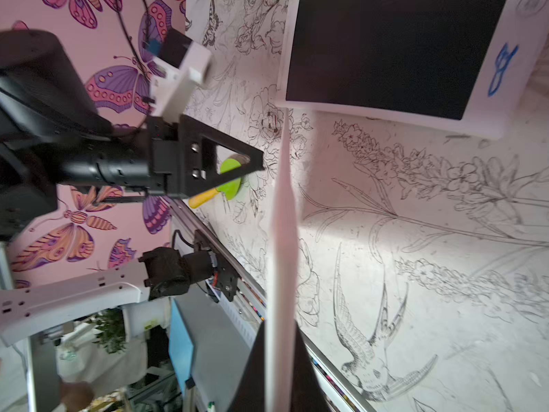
(1) depth of point x=533, y=58
Reply in plain English.
Solution: The distance between the lens and point x=533, y=58 is 148 millimeters.
(2) Tell me how far into the scene point x=16, y=73 sits, measured from the camera. Reply in plain English.
Solution: Relative to the camera, point x=16, y=73 sits at a depth of 158 millimeters.
(3) Camera distance of point x=50, y=100? Reply in plain English.
Solution: Along the camera's viewing axis, point x=50, y=100 is 176 millimeters out.
